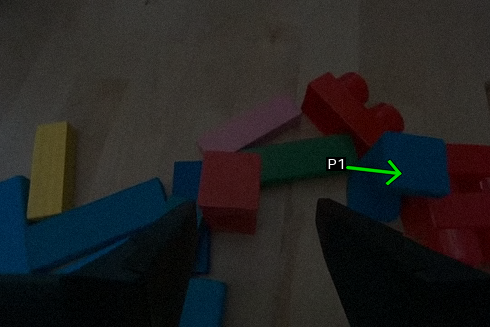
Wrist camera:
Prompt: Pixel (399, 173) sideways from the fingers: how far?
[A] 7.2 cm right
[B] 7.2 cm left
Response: A

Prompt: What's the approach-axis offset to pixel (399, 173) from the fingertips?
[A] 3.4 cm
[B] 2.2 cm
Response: A

